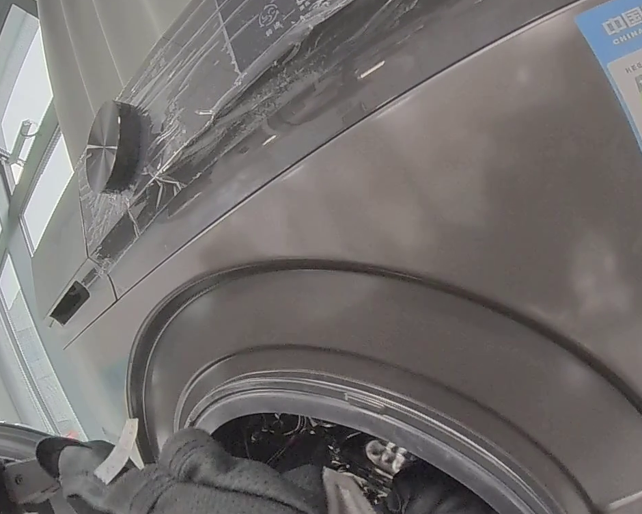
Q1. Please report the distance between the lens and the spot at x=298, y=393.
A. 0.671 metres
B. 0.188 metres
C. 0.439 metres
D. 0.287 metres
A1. B. 0.188 metres

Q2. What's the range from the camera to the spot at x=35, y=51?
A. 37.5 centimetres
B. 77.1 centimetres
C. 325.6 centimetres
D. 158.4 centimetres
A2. D. 158.4 centimetres

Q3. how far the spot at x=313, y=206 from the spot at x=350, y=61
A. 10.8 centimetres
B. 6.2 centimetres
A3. B. 6.2 centimetres

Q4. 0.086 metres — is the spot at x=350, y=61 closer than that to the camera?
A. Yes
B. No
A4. B. No

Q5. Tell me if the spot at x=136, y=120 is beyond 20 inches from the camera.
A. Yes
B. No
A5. B. No

